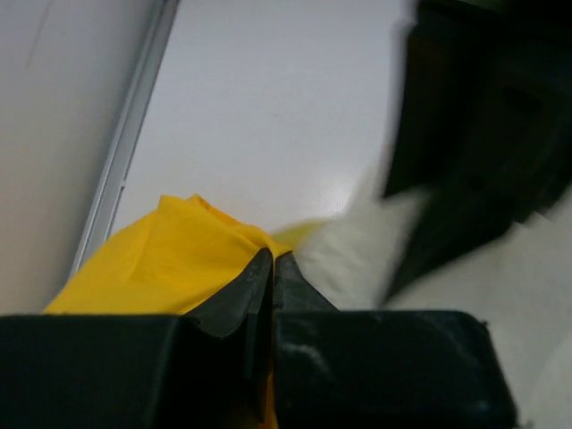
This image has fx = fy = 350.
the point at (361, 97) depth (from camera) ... 53.1 centimetres
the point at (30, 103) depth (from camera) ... 42.7 centimetres
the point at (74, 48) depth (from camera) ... 48.9 centimetres
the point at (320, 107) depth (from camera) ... 53.2 centimetres
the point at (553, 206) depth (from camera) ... 14.1 centimetres
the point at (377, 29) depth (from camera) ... 58.0 centimetres
